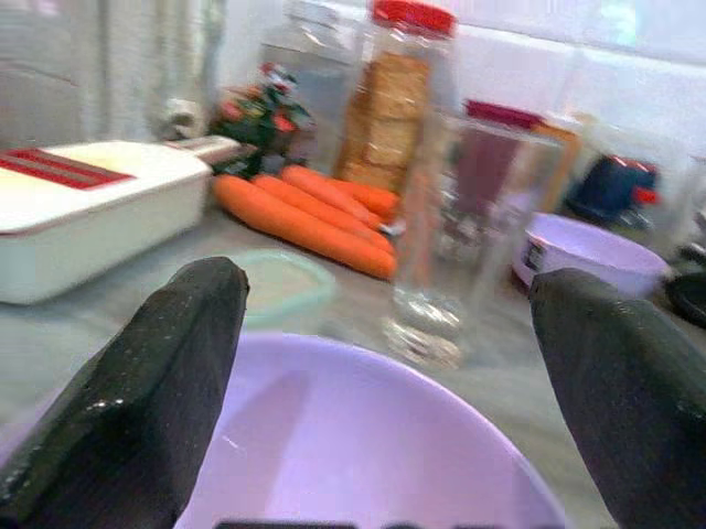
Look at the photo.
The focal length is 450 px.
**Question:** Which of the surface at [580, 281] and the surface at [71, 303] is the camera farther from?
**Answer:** The surface at [71, 303].

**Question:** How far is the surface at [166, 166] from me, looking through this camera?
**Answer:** 36.7 centimeters.

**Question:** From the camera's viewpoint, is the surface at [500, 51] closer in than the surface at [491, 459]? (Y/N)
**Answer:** N.

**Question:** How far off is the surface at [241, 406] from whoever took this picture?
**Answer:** 15.8 centimeters.

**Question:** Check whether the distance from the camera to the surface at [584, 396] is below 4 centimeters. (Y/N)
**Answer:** N.

